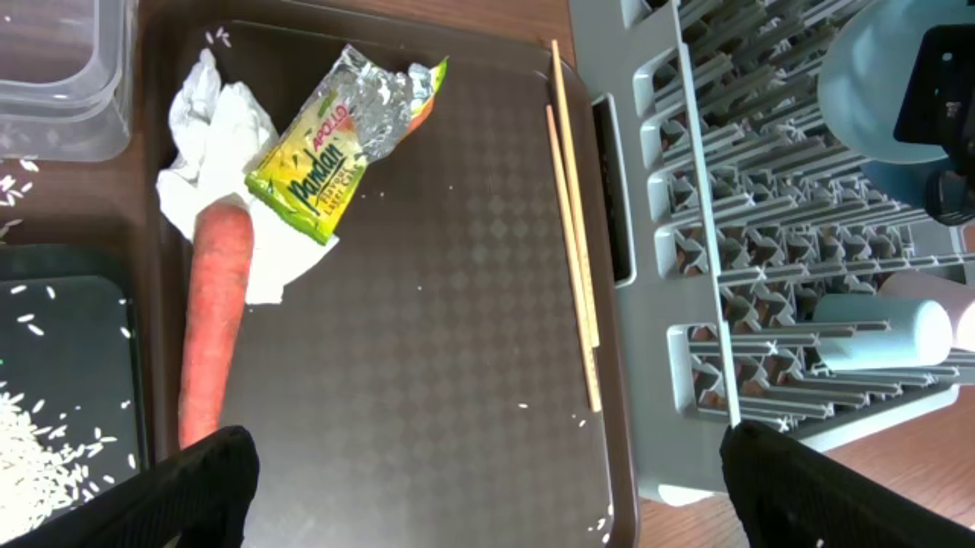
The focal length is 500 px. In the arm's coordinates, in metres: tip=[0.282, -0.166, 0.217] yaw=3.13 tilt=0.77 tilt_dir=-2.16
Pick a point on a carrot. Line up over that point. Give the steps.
Carrot: at (224, 229)
Spot straight below the gripper: (309, 386)
Gap right in the picture: about -0.051 m
Gap up in the picture: about 0.081 m
Picture right, in the arm's axes = (cos(yaw), sin(yaw)) = (cos(3.13), sin(3.13)) = (-1.000, 0.012)
Picture up, in the arm's axes = (-sin(yaw), cos(yaw)) = (-0.012, -1.000)
Move = gap right * picture right + gap up * picture up = -0.051 * (-1.000, 0.012) + 0.081 * (-0.012, -1.000) = (0.050, -0.082) m
New position = tip + move = (0.282, -0.166) + (0.050, -0.082) = (0.332, -0.248) m
Distance to move = sqrt(0.050^2 + (-0.082)^2) = 0.096 m
Lined up before moving (within 0.02 m)? 0.096 >= 0.02, so no
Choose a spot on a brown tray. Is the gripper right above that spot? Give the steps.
Brown tray: at (415, 340)
Spot straight below the gripper: (309, 386)
Gap right in the picture: about 0.064 m
Gap up in the picture: about 0.029 m
Picture right, in the arm's axes = (cos(yaw), sin(yaw)) = (cos(3.13), sin(3.13)) = (-1.000, 0.012)
Picture up, in the arm's axes = (-sin(yaw), cos(yaw)) = (-0.012, -1.000)
Move = gap right * picture right + gap up * picture up = 0.064 * (-1.000, 0.012) + 0.029 * (-0.012, -1.000) = (-0.064, -0.028) m
New position = tip + move = (0.282, -0.166) + (-0.064, -0.028) = (0.218, -0.194) m
Distance to move = sqrt((-0.064)^2 + (-0.028)^2) = 0.070 m
Lined up (within 0.02 m)? 0.070 >= 0.02, so no
